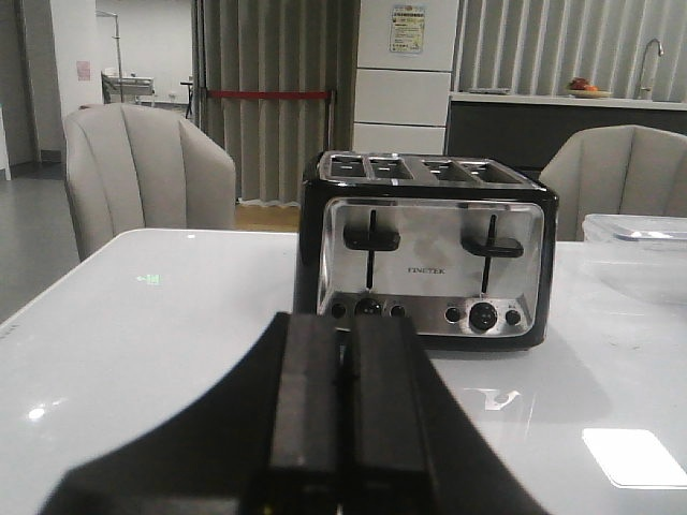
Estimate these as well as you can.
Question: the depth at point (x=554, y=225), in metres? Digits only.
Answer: 0.510

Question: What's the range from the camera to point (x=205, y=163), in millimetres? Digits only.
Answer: 1607

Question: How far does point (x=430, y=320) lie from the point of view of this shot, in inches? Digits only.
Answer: 20.6

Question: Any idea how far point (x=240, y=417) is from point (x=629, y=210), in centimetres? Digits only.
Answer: 182.7

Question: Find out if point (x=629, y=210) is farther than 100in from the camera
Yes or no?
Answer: No.

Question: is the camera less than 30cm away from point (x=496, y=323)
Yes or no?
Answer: No.

